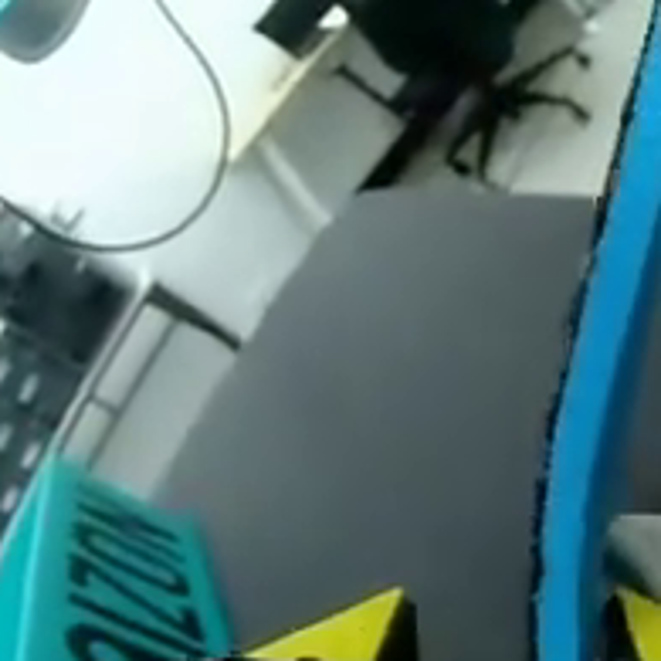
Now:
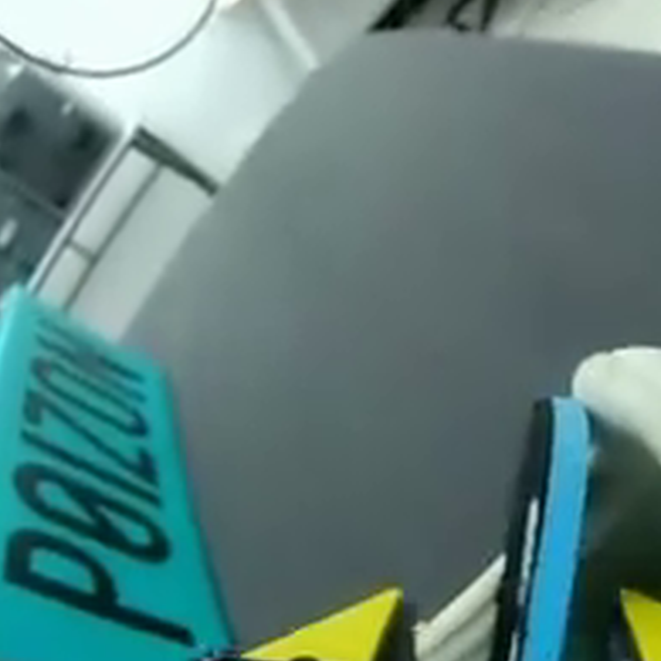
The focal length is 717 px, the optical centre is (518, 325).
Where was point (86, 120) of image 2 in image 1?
[100, 276]
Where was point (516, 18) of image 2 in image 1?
[513, 152]
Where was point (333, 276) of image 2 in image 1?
[358, 435]
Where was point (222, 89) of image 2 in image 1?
[232, 240]
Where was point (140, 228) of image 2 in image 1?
[162, 383]
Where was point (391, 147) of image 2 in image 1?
[402, 307]
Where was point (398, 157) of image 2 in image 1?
[409, 317]
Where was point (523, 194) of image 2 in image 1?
[529, 349]
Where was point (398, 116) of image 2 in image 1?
[406, 276]
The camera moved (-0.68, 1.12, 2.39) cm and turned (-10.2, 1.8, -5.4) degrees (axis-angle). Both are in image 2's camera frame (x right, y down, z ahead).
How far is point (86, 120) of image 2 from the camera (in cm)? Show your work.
Same point in image 1: (100, 276)
Lens distortion: too large to triangulate
Depth by eye ≈ 209.6 cm
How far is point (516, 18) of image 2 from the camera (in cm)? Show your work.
Same point in image 1: (513, 152)
Lens distortion: too large to triangulate
Depth by eye ≈ 230.7 cm
